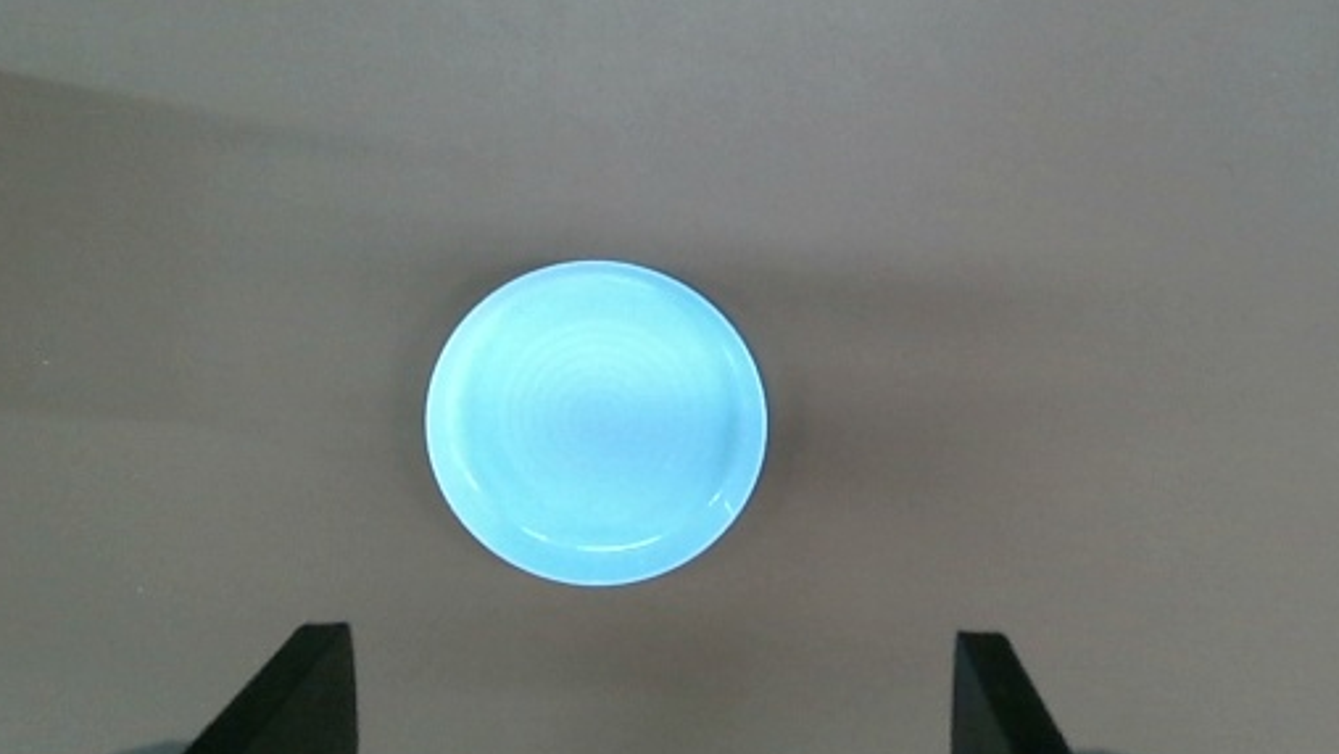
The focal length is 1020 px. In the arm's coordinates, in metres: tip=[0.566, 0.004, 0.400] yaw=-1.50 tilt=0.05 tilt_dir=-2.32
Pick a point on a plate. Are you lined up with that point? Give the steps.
Plate: pixel (594, 399)
Going straight down, the gripper lands at: (680, 286)
Gap right in the picture ≈ -0.050 m
Gap up in the picture ≈ -0.063 m
Picture right, in the arm's axes = (cos(yaw), sin(yaw)) = (cos(-1.50), sin(-1.50)) = (0.071, -0.997)
Picture up, in the arm's axes = (-sin(yaw), cos(yaw)) = (0.997, 0.071)
Move = gap right × picture right + gap up × picture up = -0.050 × (0.071, -0.997) + (-0.063) × (0.997, 0.071) = (-0.066, 0.045) m
New position = tip + move = (0.566, 0.004) + (-0.066, 0.045) = (0.500, 0.049) m
Distance to move = √((-0.066)² + 0.045²) = 0.080 m
Lined up (within 0.02 m)? 0.080 ≥ 0.02, so no
